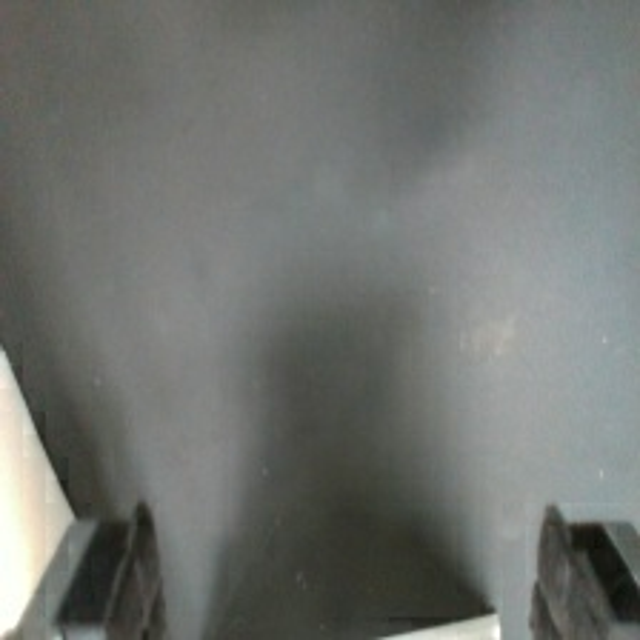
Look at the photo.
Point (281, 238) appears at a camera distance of 12 centimeters.
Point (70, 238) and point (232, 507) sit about 7 centimeters from each other.
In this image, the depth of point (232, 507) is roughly 15 centimeters.
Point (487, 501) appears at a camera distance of 14 centimeters.
